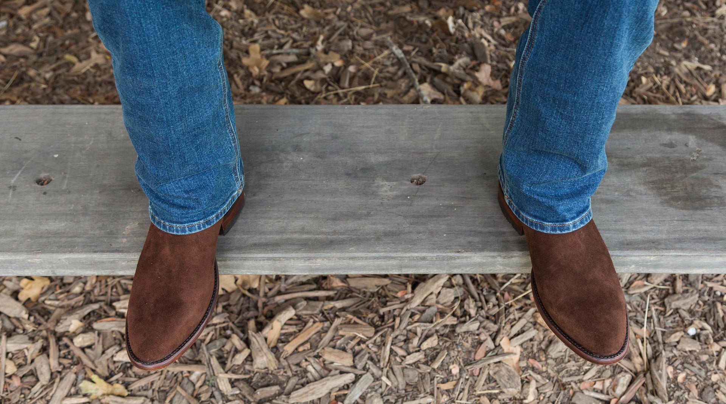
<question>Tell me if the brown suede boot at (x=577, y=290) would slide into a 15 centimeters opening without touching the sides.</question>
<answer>yep</answer>
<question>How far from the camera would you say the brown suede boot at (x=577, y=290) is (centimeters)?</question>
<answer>73.0 centimeters</answer>
